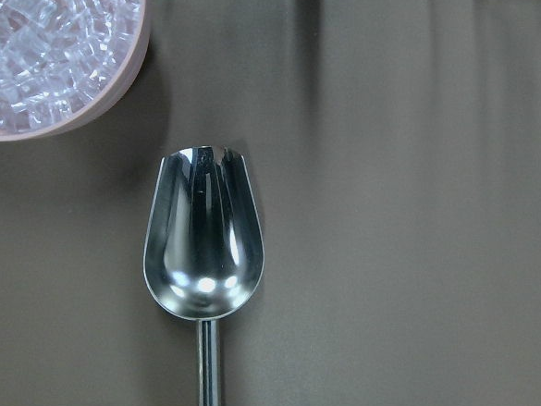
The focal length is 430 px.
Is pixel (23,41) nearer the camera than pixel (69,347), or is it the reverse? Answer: pixel (23,41)
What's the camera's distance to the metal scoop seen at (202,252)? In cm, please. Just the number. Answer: 36.5
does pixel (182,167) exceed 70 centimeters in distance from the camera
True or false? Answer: false
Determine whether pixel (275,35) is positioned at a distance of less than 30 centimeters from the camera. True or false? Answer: false
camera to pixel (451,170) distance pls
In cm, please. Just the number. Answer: 38.9
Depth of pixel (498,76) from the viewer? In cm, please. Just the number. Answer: 38.8
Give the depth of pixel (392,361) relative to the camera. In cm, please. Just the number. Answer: 39.2
